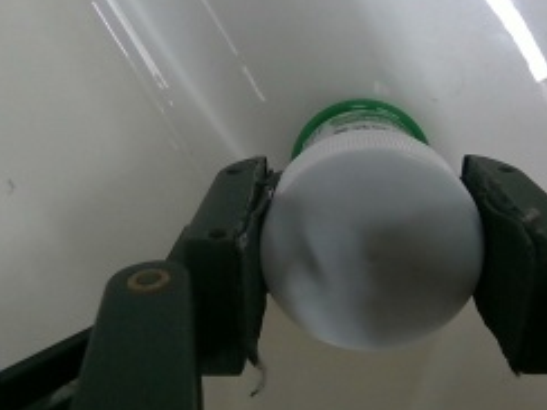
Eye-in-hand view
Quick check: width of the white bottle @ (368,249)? 4.0 centimeters
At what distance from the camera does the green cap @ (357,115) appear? 13.0 centimeters
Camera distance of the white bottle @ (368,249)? 8.4 centimeters
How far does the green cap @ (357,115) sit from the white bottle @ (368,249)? 5.3 centimeters
